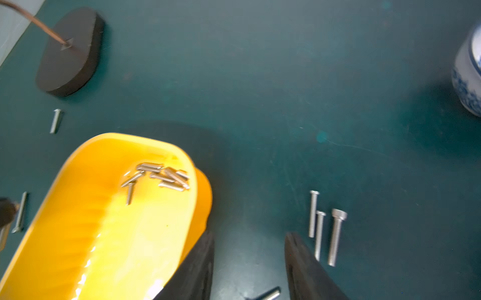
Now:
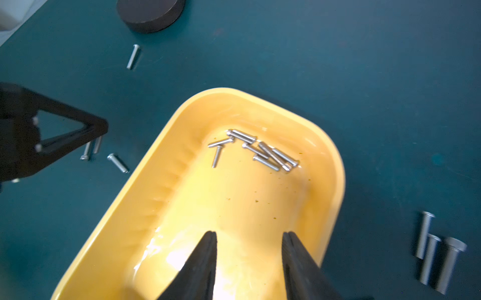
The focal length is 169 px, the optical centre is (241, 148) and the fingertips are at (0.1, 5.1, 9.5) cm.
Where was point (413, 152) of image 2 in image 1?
[300, 137]
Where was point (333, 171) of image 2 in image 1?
[203, 181]
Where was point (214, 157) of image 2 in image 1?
[127, 195]
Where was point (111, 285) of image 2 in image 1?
out of view
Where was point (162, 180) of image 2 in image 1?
[74, 232]
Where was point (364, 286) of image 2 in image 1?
[269, 278]
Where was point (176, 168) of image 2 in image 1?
[89, 216]
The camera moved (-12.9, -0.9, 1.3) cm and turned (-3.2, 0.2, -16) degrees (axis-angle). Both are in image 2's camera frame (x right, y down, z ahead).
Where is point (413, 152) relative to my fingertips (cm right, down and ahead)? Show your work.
Match in image 1: (300, 137)
Lens distortion: small
Without the rotation = (300, 137) rotated by (3.2, -0.2, 16) degrees = (302, 144)
Shift in x = 302 - 413 = -111 px
Pixels from centre = 302 - 241 = 61 px
Depth = (focal length · move right - pixels from centre · move ahead) / shift = (169 · (-12.9) - 61 · 1.3) / (-111) = (-2180.1 - 79.3) / (-111) = -2259.4 / (-111) = 20.4 cm
Right of the camera = (x - centre x) · depth / focal length = (413 - 241) · 20.4 / 169 = 20.8 cm
Down from the camera = (y - centre y) · depth / focal length = (152 - 148) · 20.4 / 169 = 0.5 cm
From the fingertips = (right, down, depth) - fingertips = (20.8, 0.5, 20.4) - (0.1, 5.1, 9.5) = (20.7, -4.6, 10.9) cm
Would closing now pinch that exact spot? no
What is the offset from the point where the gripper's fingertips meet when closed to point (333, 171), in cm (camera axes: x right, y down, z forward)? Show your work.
Match in image 1: (203, 181)
Lens distortion: small
Without the rotation = (203, 181) rotated by (3.2, -0.2, 16) degrees = (196, 160)
Shift in x = 196 - 333 = -137 px
Pixels from centre = 196 - 241 = -45 px
Depth = (focal length · move right - pixels from centre · move ahead) / shift = (169 · (-12.9) - (-45) · 1.3) / (-137) = (-2180.1 - (-58.5)) / (-137) = -2121.6 / (-137) = 15.5 cm
Right of the camera = (x - centre x) · depth / focal length = (333 - 241) · 15.5 / 169 = 8.4 cm
Down from the camera = (y - centre y) · depth / focal length = (171 - 148) · 15.5 / 169 = 2.1 cm
From the fingertips = (right, down, depth) - fingertips = (8.4, 2.1, 15.5) - (0.1, 5.1, 9.5) = (8.3, -3.0, 6.0) cm
Would closing now pinch that exact spot? no
